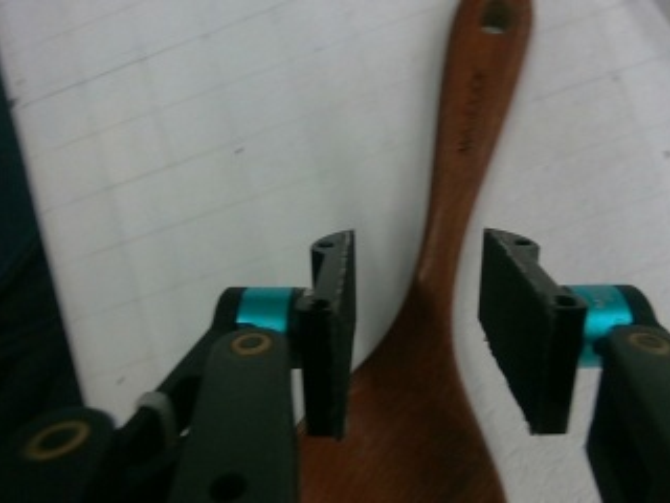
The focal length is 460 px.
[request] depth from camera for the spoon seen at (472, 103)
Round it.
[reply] 12cm
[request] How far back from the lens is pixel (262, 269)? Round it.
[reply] 14cm
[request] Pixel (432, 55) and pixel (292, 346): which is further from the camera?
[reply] Pixel (432, 55)
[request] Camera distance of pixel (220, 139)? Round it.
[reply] 15cm
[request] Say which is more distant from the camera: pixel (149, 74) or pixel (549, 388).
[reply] Pixel (149, 74)
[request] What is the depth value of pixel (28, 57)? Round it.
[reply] 17cm
